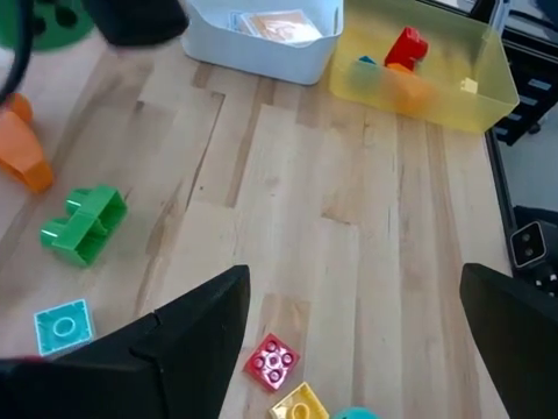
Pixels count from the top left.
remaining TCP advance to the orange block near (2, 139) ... 22.0 centimetres
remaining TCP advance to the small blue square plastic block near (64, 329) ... 12.5 centimetres
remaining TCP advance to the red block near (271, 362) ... 14.1 centimetres
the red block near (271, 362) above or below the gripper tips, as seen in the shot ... below
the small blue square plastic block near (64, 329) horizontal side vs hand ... left
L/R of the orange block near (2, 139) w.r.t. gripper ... left
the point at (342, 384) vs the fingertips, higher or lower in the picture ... lower
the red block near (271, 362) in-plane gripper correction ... left by 5.3 centimetres; down by 15.7 centimetres
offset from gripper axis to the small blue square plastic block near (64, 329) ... left by 19.7 centimetres; down by 11.5 centimetres
